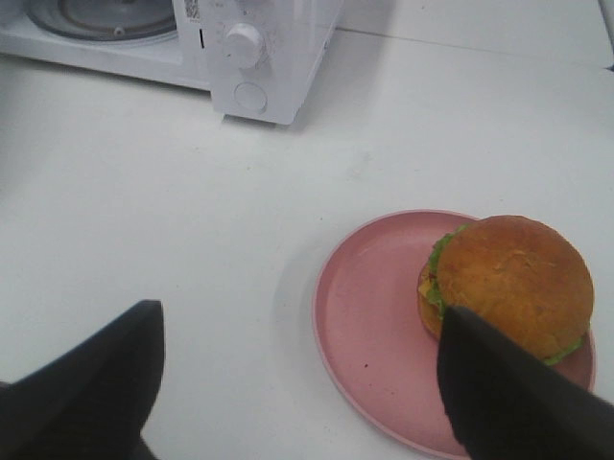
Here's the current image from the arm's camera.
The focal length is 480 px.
Q1. Distance of the pink plate at pixel x=384, y=356 relative to the burger at pixel x=508, y=288 in centimeters? Number only.
A1. 11.6

Q2. Distance of the point at x=92, y=165 relative to the point at x=398, y=291 in centimeters? Number only.
A2. 33.6

Q3. Distance of the point at x=387, y=317 relative to the point at x=51, y=272 in centimeters? Number only.
A3. 28.9

Q4. Distance of the point at x=302, y=325 relative to the point at x=67, y=445 in centimeters? Number only.
A4. 31.3

Q5. How much more distant than the burger at pixel x=508, y=288 is the pink plate at pixel x=384, y=356 in centimeters? Number only.
A5. 7.5

Q6. Compare the depth of the point at x=51, y=272 and the point at x=92, y=165. Which is farther?
A6. point at x=92, y=165

Q7. Between the point at x=67, y=445 and the point at x=398, y=291, what's closest to the camera?
A7. point at x=67, y=445

